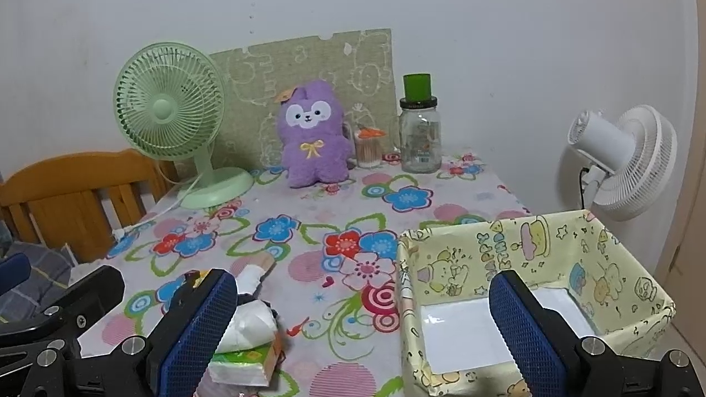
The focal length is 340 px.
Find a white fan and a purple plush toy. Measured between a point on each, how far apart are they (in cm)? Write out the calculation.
White fan: pixel (632, 153), depth ≈ 60.0 cm
Purple plush toy: pixel (310, 118), depth ≈ 66.1 cm
Gap in the image plane ≈ 71.7 cm
Depth gap = 66.1 − 60.0 = 6.1 cm
Straight-line distance = √(gap in the image plane² + depth gap²) = √(71.7² + 6.1²) = 72.0 cm
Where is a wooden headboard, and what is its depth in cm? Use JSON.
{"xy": [115, 171], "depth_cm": 73.5}
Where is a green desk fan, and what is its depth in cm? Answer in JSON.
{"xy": [168, 88], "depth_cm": 49.8}
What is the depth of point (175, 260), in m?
0.46
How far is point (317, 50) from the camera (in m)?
0.70
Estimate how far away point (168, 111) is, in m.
0.50
